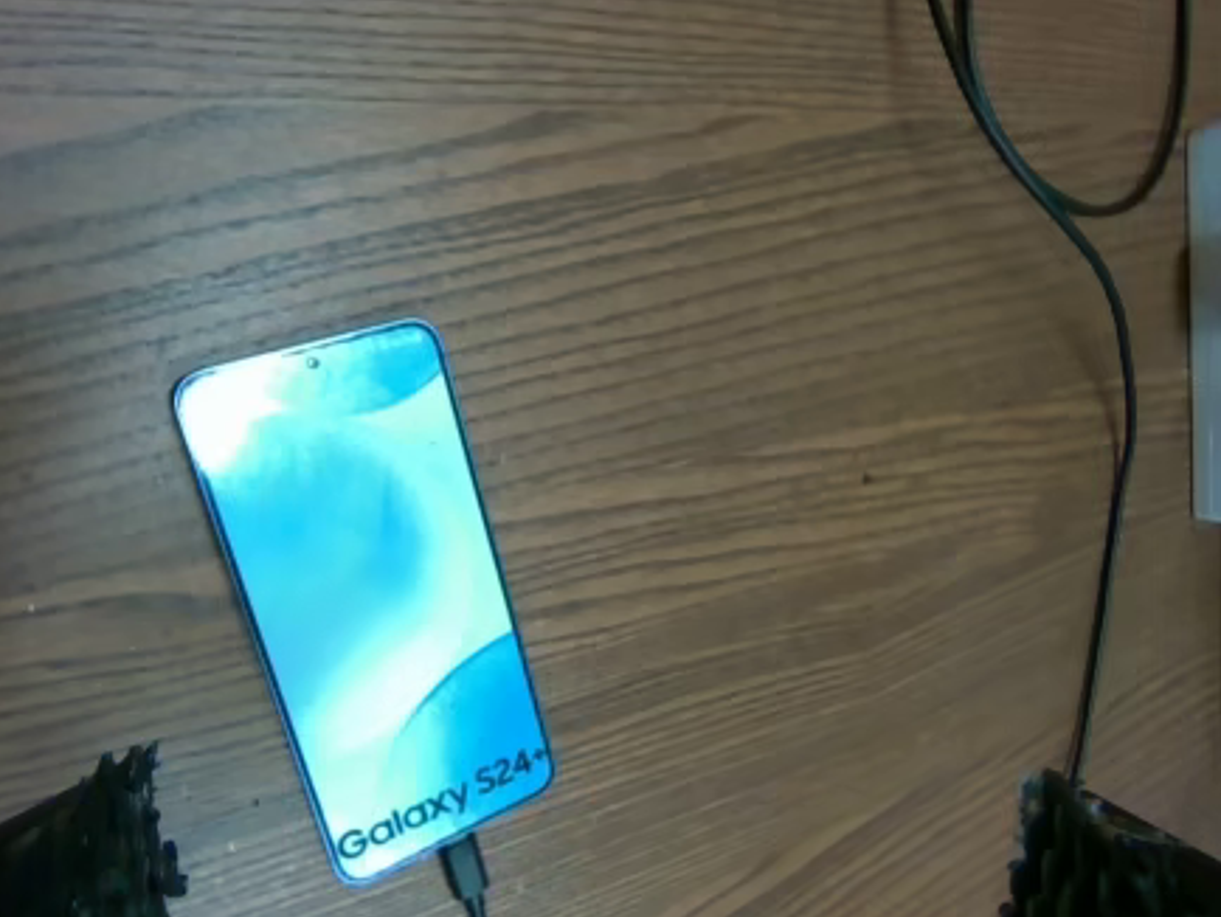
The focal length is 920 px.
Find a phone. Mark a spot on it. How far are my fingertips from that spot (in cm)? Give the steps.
Where the fingertips would meet: pixel (589, 825), depth ≈ 9.5 cm
Phone: pixel (324, 440), depth ≈ 25.7 cm
Ahead = object depth - fingertip depth = 25.7 - 9.5 = 16.2 cm
Right of the fingertips ≈ -7.6 cm
Down from the fingertips ≈ -5.1 cm
Distance = √(ahead² + right² + down²) = √(16.2² + (-7.6)² + (-5.1)²) = 18.6 cm
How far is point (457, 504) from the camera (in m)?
0.28
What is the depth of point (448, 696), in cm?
28.3
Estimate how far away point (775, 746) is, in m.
0.36
